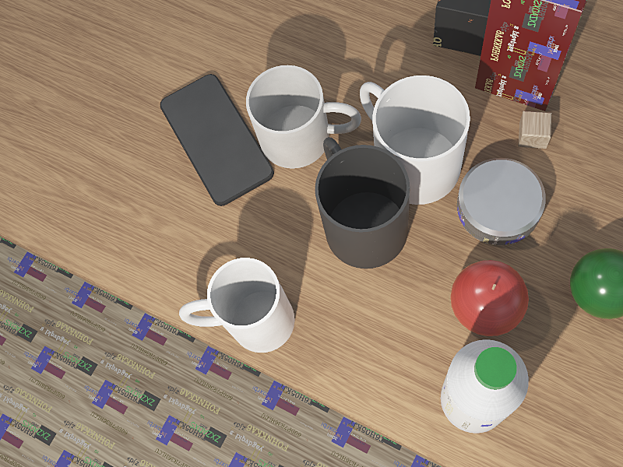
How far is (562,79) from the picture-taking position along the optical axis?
0.85 metres

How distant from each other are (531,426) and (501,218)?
0.20 meters

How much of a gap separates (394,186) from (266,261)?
0.508 feet

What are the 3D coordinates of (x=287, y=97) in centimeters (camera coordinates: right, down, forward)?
(-2.6, -14.8, 84.8)

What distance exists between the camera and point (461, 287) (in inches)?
28.46

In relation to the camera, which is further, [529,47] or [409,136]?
[409,136]

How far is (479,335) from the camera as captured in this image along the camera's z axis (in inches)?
30.00

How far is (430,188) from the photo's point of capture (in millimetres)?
777

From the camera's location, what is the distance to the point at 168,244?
0.83 m

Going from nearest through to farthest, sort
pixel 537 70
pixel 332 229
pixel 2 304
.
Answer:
pixel 332 229, pixel 537 70, pixel 2 304

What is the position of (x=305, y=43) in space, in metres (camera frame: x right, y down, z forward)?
(-0.007, -0.219, 0.895)

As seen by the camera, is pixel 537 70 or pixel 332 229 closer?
pixel 332 229

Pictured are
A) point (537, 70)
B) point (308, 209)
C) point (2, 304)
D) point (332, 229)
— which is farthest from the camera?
point (2, 304)

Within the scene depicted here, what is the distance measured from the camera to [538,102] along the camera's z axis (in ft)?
2.70

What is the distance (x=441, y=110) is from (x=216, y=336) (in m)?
0.32

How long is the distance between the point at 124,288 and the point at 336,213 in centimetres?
23.5

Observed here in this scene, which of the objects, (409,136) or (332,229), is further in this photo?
(409,136)

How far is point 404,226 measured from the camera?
744 millimetres

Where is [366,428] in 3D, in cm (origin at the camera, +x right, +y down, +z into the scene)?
(11.2, 39.6, 157.9)

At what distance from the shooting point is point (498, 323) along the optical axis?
71.0cm

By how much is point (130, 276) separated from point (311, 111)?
10.47 inches

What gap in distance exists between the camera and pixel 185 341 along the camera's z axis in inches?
66.14

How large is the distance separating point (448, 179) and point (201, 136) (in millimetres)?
276
